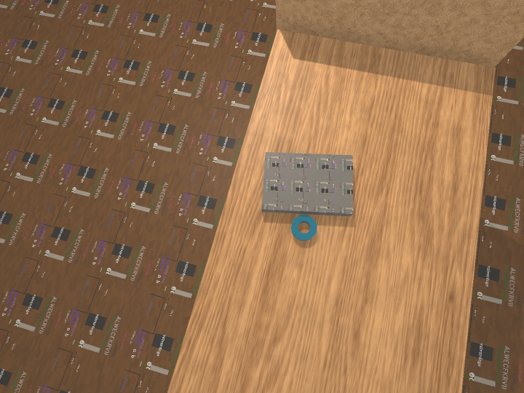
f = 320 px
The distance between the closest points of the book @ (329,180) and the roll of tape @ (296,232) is 6mm.
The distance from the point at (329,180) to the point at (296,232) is 165mm.
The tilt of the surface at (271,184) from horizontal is 0 deg.
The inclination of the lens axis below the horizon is 75 deg.
